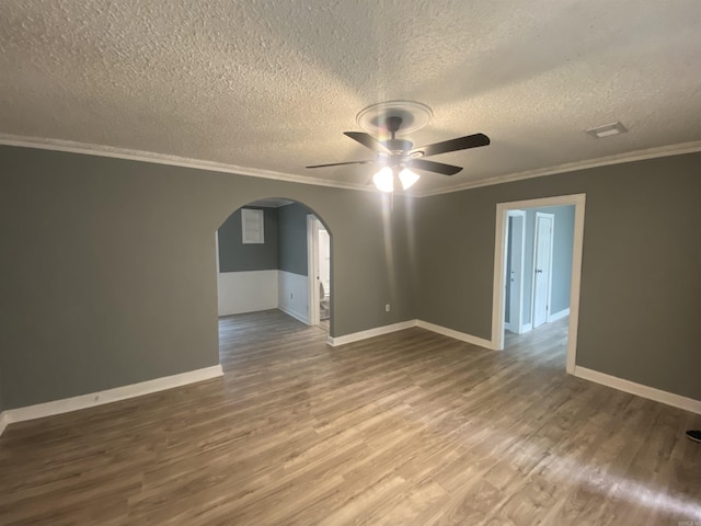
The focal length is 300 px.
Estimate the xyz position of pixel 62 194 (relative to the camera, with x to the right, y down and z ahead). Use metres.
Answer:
(-2.60, -0.62, 2.71)

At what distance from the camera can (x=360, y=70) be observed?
5.05ft

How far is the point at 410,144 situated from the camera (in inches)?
82.4

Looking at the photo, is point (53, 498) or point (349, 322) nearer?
point (53, 498)

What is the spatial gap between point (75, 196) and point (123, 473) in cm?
238

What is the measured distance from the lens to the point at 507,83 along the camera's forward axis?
5.52 feet

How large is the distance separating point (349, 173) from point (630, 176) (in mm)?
2972

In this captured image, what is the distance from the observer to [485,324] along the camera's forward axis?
14.5ft

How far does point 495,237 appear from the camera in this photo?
13.9 ft

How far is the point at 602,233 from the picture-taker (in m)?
3.27

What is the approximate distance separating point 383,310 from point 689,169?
3794 millimetres

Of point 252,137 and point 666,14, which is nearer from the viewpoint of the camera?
point 666,14

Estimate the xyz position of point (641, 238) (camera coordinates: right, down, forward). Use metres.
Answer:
(2.93, -0.25, 3.02)

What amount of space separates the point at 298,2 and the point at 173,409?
10.7ft

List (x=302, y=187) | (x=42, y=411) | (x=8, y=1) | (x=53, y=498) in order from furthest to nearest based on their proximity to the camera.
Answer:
(x=302, y=187) > (x=42, y=411) > (x=53, y=498) > (x=8, y=1)

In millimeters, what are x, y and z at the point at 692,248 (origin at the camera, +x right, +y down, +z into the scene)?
(3134, -135, 2740)

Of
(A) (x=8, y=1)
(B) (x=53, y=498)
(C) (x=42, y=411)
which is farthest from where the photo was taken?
(C) (x=42, y=411)

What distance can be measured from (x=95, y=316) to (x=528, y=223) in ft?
19.6

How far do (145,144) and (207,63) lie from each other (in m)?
1.70

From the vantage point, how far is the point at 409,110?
1.96m

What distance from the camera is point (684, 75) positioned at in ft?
5.21

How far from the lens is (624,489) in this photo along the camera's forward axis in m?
1.92

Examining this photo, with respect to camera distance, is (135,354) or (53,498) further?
(135,354)
